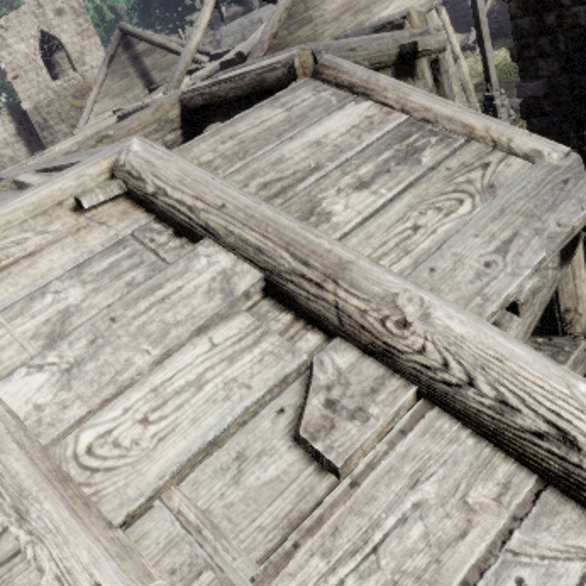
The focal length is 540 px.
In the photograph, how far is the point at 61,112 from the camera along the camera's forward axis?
32.0 meters

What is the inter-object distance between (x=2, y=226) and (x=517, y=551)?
12.3ft

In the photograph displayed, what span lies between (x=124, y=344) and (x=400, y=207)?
7.71 feet

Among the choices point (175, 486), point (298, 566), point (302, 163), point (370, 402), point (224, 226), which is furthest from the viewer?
point (302, 163)

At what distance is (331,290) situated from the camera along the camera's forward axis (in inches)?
132

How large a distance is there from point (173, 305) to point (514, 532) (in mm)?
2153

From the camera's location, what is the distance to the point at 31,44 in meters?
30.3

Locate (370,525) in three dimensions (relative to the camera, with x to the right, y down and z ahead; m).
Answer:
(0.34, 1.09, 2.64)

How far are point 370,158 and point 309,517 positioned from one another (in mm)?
3093

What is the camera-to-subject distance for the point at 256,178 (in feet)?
14.7

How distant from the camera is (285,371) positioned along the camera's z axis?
10.4ft

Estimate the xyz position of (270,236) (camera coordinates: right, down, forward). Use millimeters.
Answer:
(-168, -374, 3558)

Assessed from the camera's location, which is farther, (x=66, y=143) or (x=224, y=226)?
(x=66, y=143)

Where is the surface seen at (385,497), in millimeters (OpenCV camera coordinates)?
(428, 990, 2739)

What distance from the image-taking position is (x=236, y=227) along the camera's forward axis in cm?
366

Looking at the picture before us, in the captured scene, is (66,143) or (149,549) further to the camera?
(66,143)

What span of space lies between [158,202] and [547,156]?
3.19 m

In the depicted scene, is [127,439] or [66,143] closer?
[127,439]

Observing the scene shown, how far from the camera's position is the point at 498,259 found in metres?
3.90

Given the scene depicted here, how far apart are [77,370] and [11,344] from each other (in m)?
0.57

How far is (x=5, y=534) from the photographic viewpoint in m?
2.44

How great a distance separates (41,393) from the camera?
9.64 feet

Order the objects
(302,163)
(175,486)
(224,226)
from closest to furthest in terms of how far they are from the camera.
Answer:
(175,486)
(224,226)
(302,163)
